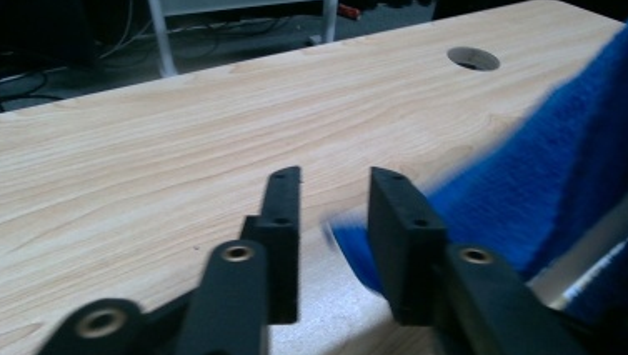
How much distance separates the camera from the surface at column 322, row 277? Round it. Around 17 centimetres
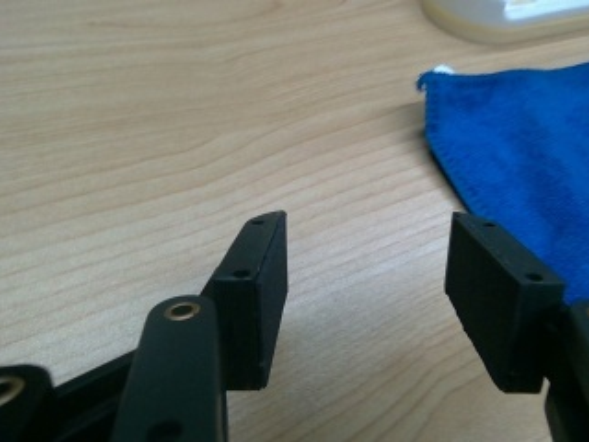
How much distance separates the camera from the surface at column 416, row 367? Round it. Around 11 centimetres
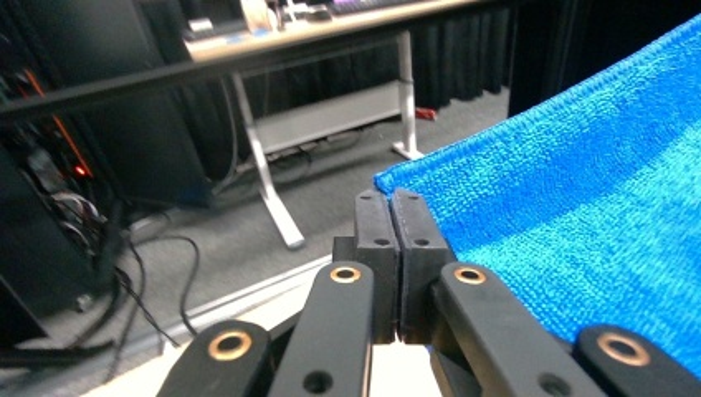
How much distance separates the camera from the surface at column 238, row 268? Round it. Around 133 centimetres
